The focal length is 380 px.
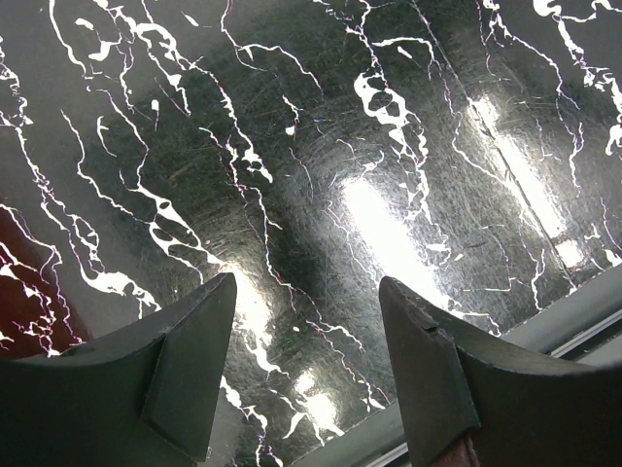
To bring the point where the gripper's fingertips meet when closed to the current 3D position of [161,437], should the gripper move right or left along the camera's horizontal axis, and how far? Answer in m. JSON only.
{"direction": "left", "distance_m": 0.030}

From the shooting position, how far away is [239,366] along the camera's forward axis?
0.853 ft

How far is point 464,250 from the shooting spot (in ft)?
0.845

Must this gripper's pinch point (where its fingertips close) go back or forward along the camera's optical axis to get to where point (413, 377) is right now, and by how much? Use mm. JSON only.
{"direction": "back", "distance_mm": 45}

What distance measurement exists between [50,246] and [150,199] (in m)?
0.075

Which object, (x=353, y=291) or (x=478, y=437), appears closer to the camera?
(x=478, y=437)

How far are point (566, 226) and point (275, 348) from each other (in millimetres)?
217

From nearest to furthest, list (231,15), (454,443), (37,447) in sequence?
(37,447) < (454,443) < (231,15)

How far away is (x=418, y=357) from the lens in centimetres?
10.0

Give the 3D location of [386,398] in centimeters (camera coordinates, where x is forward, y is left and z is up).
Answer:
(26.3, -5.2, -11.3)

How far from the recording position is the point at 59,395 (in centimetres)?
5.0

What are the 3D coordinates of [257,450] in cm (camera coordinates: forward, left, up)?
(26.4, 3.9, -15.0)

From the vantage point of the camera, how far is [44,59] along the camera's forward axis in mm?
245

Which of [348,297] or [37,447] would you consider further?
[348,297]

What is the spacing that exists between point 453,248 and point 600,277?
0.351 feet

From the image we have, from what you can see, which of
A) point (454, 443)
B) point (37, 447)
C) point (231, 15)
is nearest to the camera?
point (37, 447)

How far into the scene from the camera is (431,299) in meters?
0.259

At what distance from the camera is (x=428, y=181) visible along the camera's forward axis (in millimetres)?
254

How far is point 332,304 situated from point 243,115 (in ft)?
0.457

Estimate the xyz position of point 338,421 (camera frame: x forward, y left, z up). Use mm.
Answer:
(264, -18, -129)

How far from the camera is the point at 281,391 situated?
262 mm

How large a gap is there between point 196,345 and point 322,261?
15.9 cm

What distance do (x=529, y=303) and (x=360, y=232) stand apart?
0.421 feet

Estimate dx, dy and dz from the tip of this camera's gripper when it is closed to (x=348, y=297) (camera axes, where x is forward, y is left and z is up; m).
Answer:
(0.109, -0.026, -0.022)

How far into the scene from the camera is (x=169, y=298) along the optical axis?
25.6 centimetres

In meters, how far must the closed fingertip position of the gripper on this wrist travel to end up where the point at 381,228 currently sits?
0.120

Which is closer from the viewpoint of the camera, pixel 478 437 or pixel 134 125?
pixel 478 437
